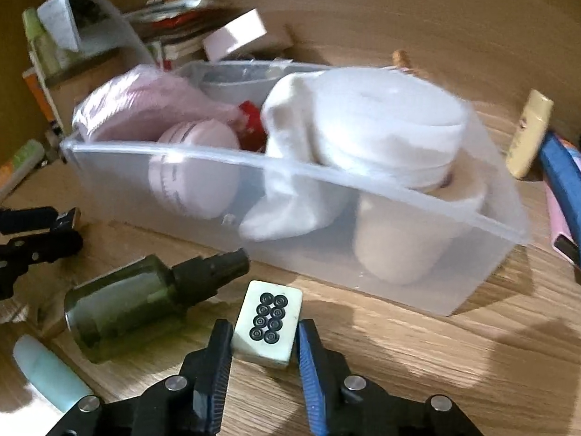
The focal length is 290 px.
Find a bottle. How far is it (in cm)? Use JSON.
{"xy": [117, 313], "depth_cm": 10.9}
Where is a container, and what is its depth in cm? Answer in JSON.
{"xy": [474, 241], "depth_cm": 8.9}
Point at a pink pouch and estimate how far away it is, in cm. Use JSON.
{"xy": [143, 102], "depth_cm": 12.4}
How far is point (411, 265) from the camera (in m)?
0.118
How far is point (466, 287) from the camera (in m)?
0.112
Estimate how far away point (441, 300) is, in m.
0.126
